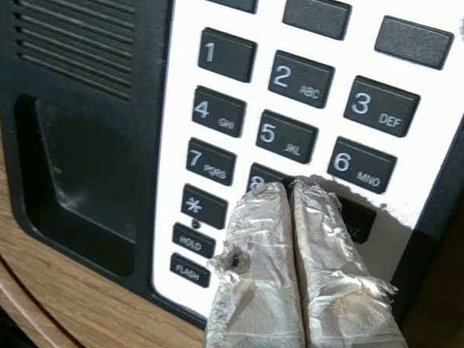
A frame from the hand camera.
Could you estimate how far the keypad @ (299, 75) is from the camera, in cm?
Answer:
12.0 cm.
Can you estimate how long the keypad @ (299, 75) is, in cm?
Answer:
1.5 cm.
